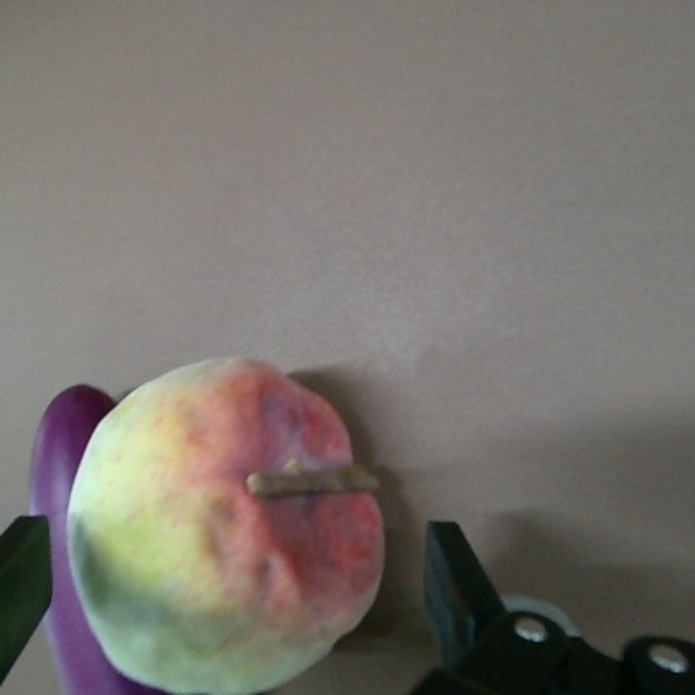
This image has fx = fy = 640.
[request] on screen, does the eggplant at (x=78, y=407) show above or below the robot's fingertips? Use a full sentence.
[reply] The eggplant at (x=78, y=407) appears above the robot's fingertips in the picture.
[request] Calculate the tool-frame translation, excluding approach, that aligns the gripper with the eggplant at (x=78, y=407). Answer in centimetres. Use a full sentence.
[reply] The gripper should go 5.2 centimetres to the left and 2.4 centimetres up.
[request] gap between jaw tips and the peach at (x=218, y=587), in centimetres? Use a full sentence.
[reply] The separation between the fingertips and the peach at (x=218, y=587) measures 3.8 centimetres.
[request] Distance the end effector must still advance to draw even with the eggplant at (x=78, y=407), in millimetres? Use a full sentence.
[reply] For the fingertips to be even with the eggplant at (x=78, y=407), the arm must advance 32 millimetres.
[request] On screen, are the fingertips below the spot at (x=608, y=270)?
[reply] Yes.
